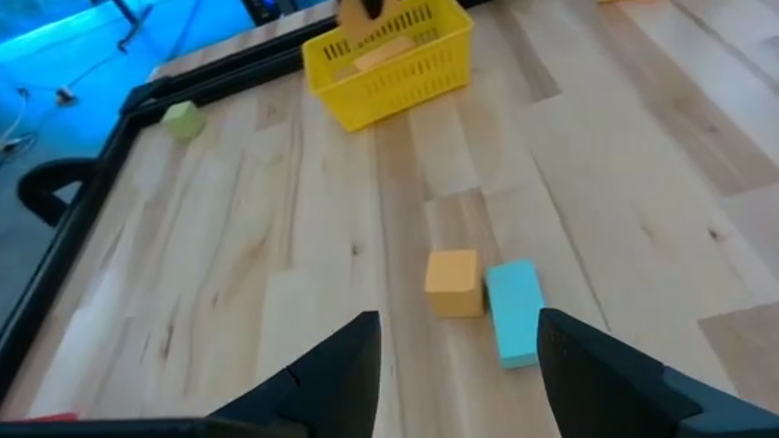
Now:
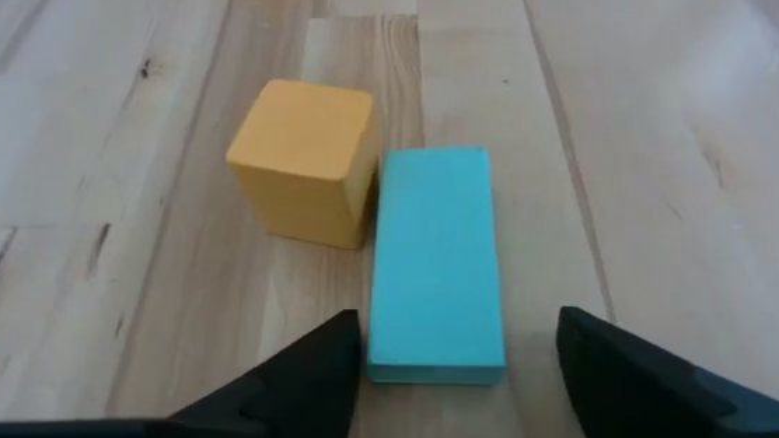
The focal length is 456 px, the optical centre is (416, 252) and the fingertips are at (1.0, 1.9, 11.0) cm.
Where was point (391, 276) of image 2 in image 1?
[501, 323]
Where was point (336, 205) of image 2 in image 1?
[472, 299]
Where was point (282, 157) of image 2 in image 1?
[447, 286]
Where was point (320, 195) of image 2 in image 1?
[464, 297]
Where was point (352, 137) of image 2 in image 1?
[472, 271]
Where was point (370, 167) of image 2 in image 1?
[481, 279]
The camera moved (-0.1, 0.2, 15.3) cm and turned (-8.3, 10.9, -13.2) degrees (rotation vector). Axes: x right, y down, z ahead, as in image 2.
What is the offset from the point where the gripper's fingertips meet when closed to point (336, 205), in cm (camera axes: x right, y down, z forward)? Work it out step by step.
Match in image 1: (472, 299)
Lens distortion: small
With the camera's turn undone = (472, 299) rotated by (8.3, -10.9, 13.2) degrees = (381, 235)
Shift in x = 381 - 336 = 45 px
Pixels from centre = 381 - 416 = -35 px
Depth = (focal length * move right - pixels from centre * move ahead) / shift = (456 * (-0.1) - (-35) * 15.3) / 45 = (-45.6 - (-535.5)) / 45 = 489.9 / 45 = 10.9 cm
Right of the camera = (x - centre x) * depth / focal length = (336 - 416) * 10.9 / 456 = -1.9 cm
Down from the camera = (y - centre y) * depth / focal length = (205 - 252) * 10.9 / 456 = -1.1 cm
From the fingertips = (right, down, depth) - fingertips = (-1.9, -1.1, 10.9) - (1.0, 1.9, 11.0) = (-2.9, -3.0, -0.1) cm
Would the fingertips close on that exact spot? no
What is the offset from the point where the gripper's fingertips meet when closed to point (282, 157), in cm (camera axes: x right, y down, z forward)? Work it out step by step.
Match in image 1: (447, 286)
Lens distortion: small
With the camera's turn undone = (447, 286) rotated by (8.3, -10.9, 13.2) degrees = (360, 216)
Shift in x = 360 - 282 = 78 px
Pixels from centre = 360 - 416 = -56 px
Depth = (focal length * move right - pixels from centre * move ahead) / shift = (456 * (-0.1) - (-56) * 15.3) / 78 = (-45.6 - (-856.8)) / 78 = 811.2 / 78 = 10.4 cm
Right of the camera = (x - centre x) * depth / focal length = (282 - 416) * 10.4 / 456 = -3.1 cm
Down from the camera = (y - centre y) * depth / focal length = (157 - 252) * 10.4 / 456 = -2.2 cm
From the fingertips = (right, down, depth) - fingertips = (-3.1, -2.2, 10.4) - (1.0, 1.9, 11.0) = (-4.1, -4.1, -0.6) cm
Would the fingertips close on that exact spot? no
